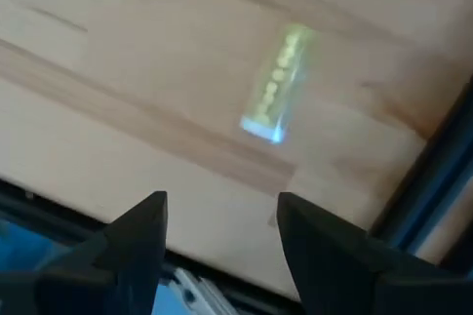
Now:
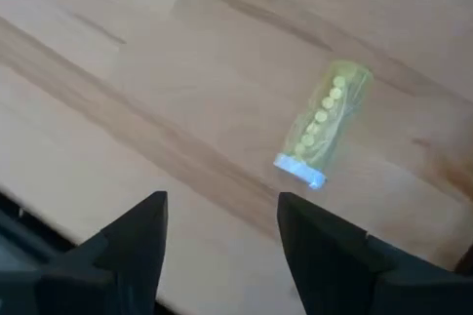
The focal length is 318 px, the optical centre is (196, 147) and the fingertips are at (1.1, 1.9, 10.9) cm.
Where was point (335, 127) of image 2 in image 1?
[291, 83]
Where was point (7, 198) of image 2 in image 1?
[12, 185]
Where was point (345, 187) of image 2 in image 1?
[305, 134]
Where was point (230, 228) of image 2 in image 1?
[213, 183]
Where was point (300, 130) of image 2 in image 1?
[260, 91]
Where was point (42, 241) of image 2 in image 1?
[54, 217]
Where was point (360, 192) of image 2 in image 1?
[318, 136]
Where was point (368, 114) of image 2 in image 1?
[319, 66]
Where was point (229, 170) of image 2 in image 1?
[204, 135]
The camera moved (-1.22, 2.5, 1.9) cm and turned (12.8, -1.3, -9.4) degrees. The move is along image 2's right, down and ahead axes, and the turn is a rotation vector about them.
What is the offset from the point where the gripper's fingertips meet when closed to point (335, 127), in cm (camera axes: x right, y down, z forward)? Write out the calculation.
In image 1: (291, 83)
Lens distortion: small
Corrected for the turn = (291, 83) rotated by (-12.8, 1.3, 9.4) degrees = (301, 171)
Shift in y = 171 - 127 = 44 px
Pixels from centre = 171 - 147 = 24 px
Depth = (focal length * move down - pixels from centre * move ahead) / shift = (318 * 2.5 - 24 * 1.9) / 44 = (795 - 45.6) / 44 = 749.4 / 44 = 17.0 cm
Right of the camera = (x - centre x) * depth / focal length = (335 - 196) * 17.0 / 318 = 7.4 cm
Down from the camera = (y - centre y) * depth / focal length = (127 - 147) * 17.0 / 318 = -1.1 cm
Offset = (right, down, depth) - fingertips = (7.4, -1.1, 17.0) - (1.1, 1.9, 10.9) = (6.3, -3.0, 6.1) cm
Between the fingers? no
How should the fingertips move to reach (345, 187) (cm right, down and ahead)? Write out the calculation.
In image 1: (305, 134)
Lens distortion: small
Corrected for the turn = (305, 134) rotated by (-12.8, 1.3, 9.4) degrees = (310, 225)
Shift in y = 225 - 187 = 38 px
Pixels from centre = 225 - 147 = 78 px
Depth = (focal length * move down - pixels from centre * move ahead) / shift = (318 * 2.5 - 78 * 1.9) / 38 = (795 - 148.2) / 38 = 646.8 / 38 = 17.0 cm
Right of the camera = (x - centre x) * depth / focal length = (345 - 196) * 17.0 / 318 = 8.0 cm
Down from the camera = (y - centre y) * depth / focal length = (187 - 147) * 17.0 / 318 = 2.1 cm
Offset = (right, down, depth) - fingertips = (8.0, 2.1, 17.0) - (1.1, 1.9, 10.9) = (6.9, 0.2, 6.1) cm
Between the fingers? no
